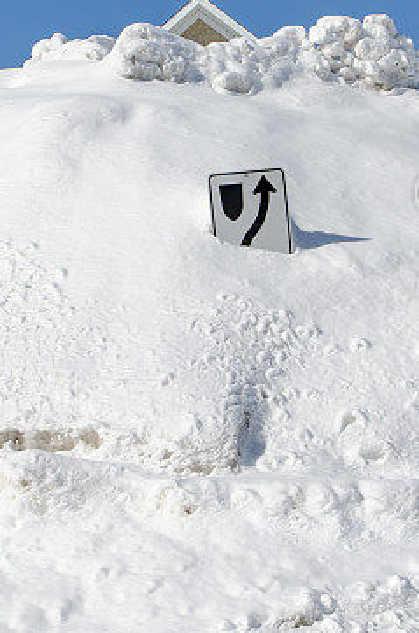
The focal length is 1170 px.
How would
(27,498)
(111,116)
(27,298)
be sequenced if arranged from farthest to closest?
(111,116) → (27,298) → (27,498)

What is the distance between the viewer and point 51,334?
7.92 m

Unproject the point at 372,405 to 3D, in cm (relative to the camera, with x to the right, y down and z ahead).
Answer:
(106, 58, 769)

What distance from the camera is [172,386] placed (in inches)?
297

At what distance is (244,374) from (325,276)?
1227 mm

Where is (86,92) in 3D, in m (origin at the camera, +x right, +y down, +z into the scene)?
(-1.13, -2.06, 10.62)

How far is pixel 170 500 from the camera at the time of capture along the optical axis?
6880 millimetres

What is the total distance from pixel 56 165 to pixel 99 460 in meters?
3.08

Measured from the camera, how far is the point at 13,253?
864 centimetres

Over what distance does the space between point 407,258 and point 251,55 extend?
3.41 meters

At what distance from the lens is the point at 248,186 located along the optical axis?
335 inches

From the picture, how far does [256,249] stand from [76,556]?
115 inches

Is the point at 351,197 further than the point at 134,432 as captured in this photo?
Yes

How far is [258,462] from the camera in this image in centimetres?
734

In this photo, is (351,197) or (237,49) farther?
(237,49)

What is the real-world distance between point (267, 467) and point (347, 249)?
219 centimetres

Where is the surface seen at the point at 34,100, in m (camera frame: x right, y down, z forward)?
(-1.64, -2.01, 10.79)

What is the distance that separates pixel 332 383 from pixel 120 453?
150 cm

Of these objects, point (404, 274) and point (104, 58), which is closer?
point (404, 274)

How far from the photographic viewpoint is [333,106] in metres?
11.0

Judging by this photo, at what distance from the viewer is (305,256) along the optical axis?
867 centimetres

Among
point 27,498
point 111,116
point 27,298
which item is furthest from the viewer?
point 111,116

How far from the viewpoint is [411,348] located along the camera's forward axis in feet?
26.7
